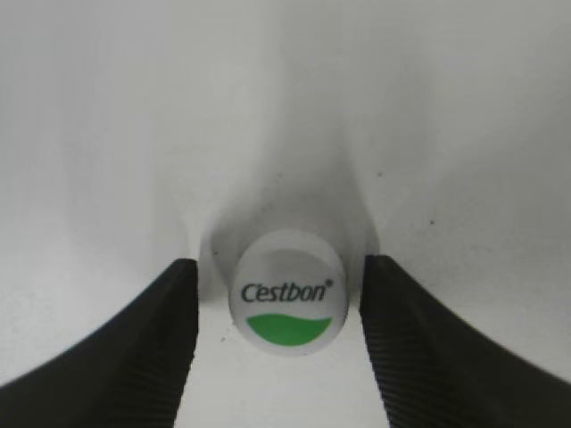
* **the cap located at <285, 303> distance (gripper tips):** 2.1 centimeters
